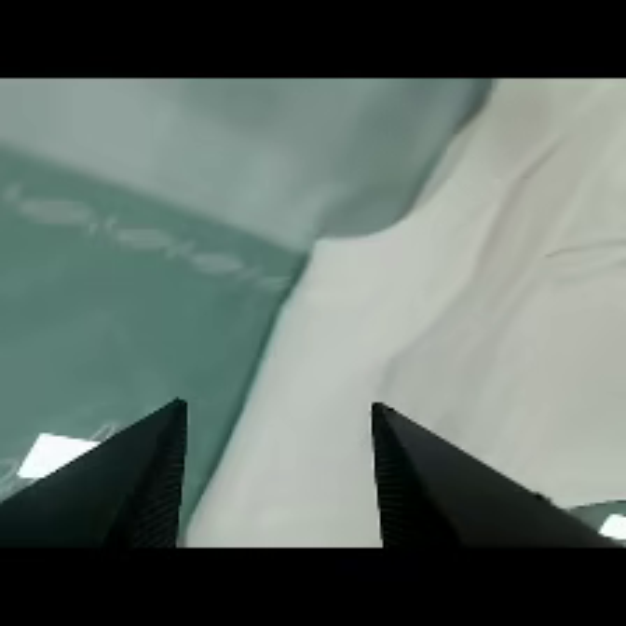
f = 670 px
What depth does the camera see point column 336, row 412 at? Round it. 38 centimeters
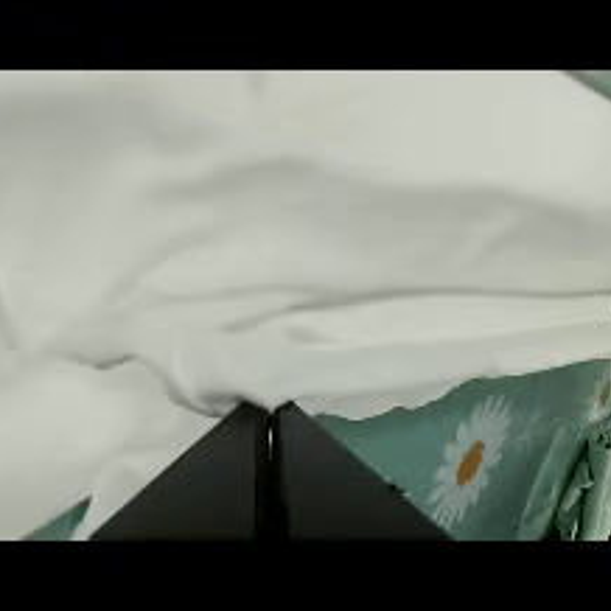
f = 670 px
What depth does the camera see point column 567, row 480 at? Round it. 77 centimeters
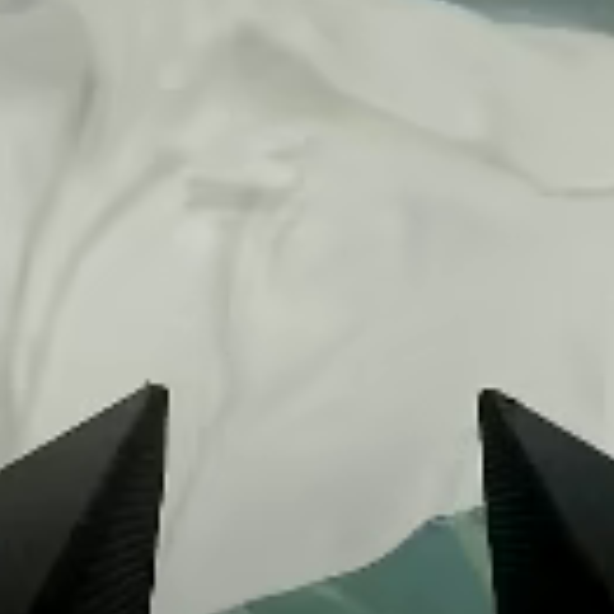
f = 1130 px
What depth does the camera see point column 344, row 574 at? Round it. 39 centimeters
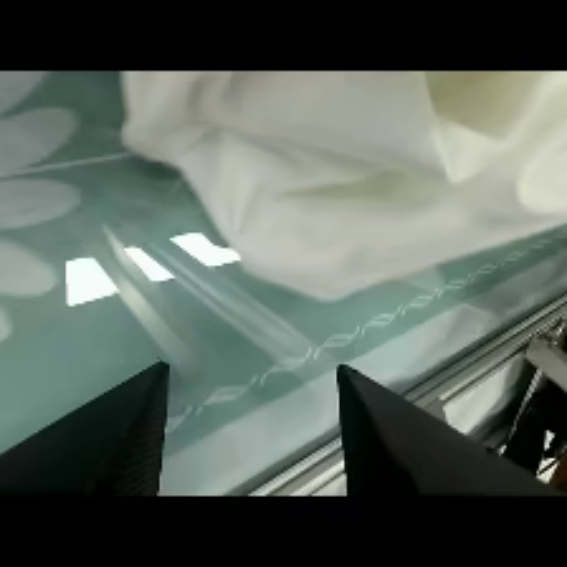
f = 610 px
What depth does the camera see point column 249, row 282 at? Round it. 23 centimeters
